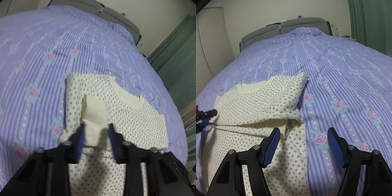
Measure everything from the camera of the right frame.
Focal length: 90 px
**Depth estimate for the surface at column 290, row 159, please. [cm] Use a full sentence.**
From the lens, the surface at column 290, row 159 is about 10.6 centimetres away.

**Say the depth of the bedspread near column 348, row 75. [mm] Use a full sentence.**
Looking through the camera, the bedspread near column 348, row 75 is about 203 millimetres away.

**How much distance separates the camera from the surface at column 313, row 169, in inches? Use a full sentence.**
Measured from the camera, the surface at column 313, row 169 is 3.6 inches away.

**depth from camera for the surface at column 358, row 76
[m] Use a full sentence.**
Relative to the camera, the surface at column 358, row 76 sits at a depth of 0.192 metres.

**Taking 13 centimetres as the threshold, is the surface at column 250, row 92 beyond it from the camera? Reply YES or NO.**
YES.

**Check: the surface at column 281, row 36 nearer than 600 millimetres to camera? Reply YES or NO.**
NO.

